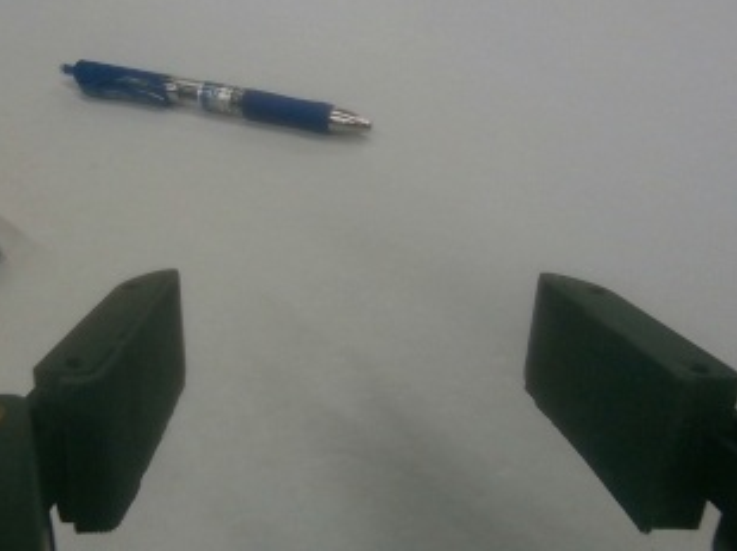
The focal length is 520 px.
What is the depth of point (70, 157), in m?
0.210
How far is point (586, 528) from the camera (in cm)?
12.4
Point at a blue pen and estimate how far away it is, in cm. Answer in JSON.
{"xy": [103, 81], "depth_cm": 23.1}
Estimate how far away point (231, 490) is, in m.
0.132
